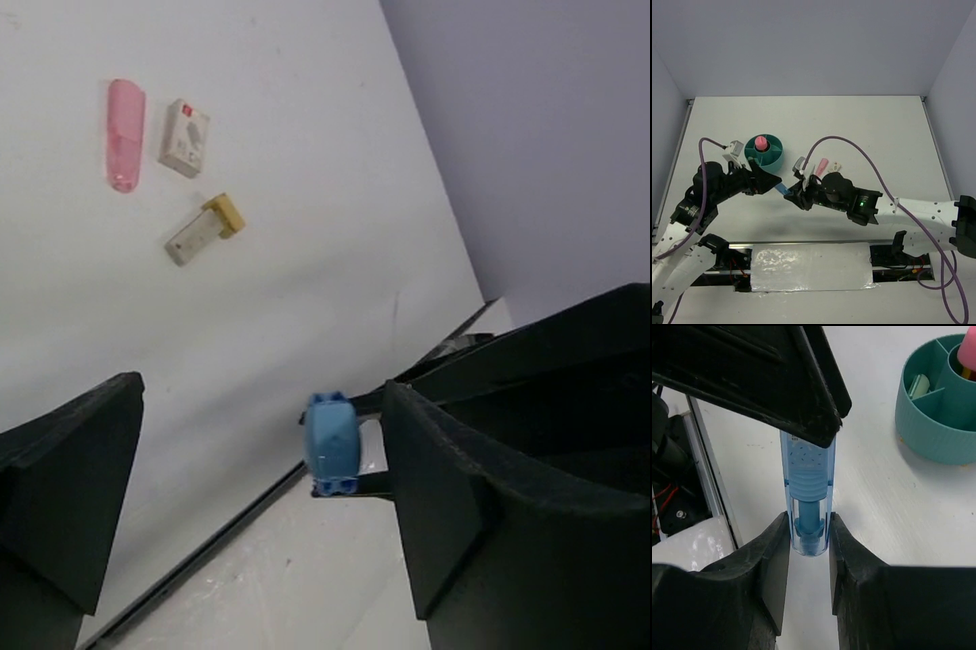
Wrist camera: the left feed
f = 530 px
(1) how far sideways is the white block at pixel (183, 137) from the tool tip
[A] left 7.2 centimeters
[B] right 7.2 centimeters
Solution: [A] left 7.2 centimeters
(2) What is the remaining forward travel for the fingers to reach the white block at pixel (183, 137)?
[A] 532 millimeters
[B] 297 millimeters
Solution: [B] 297 millimeters
